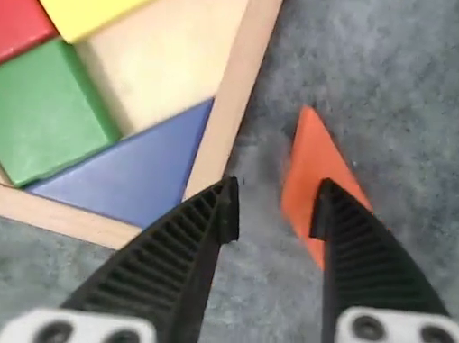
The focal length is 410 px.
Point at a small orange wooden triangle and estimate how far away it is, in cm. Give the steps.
Location: (314, 167)
Edges: (280, 206), (349, 167)
Apparent size = √((349 − 280)² + (206 − 167)²) = 79 px
Physical size ≈ 2.6 cm
Depth = focal length × physical size / apparent size = 410 × 2.6 / 79 = 13.5 cm
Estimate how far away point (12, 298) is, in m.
0.15
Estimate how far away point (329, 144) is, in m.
0.13
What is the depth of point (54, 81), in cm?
12.5
